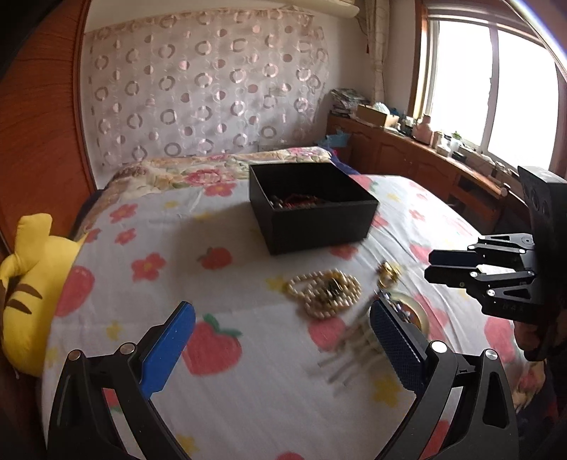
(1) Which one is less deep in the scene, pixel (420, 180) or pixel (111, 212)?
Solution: pixel (111, 212)
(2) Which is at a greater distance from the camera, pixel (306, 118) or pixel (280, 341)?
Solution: pixel (306, 118)
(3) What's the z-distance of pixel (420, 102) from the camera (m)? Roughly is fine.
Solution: 1.4
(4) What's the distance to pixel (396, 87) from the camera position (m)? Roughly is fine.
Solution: 1.5
